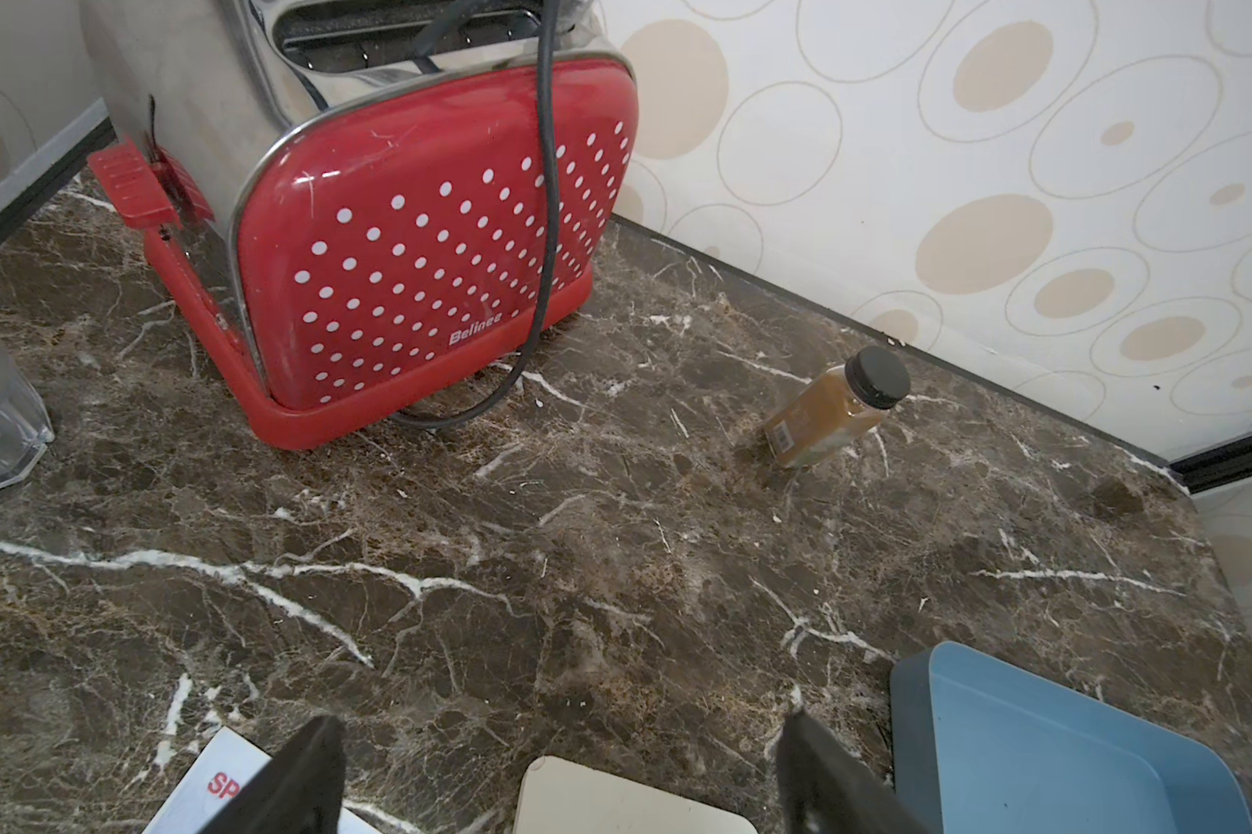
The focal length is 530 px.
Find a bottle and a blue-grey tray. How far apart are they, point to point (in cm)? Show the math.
Bottle: pixel (848, 398), depth: about 37.2 cm
Blue-grey tray: pixel (1077, 803), depth: about 38.1 cm
Gap in the image plane: about 32.3 cm
Depth gap = 38.1 - 37.2 = 0.9 cm
Straight-line distance = sqrt(gap in the image plane^2 + depth gap^2) = sqrt(32.3^2 + 0.9^2) = 32.3 cm
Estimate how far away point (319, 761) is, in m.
0.09
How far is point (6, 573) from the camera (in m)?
0.27
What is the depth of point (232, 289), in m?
0.23
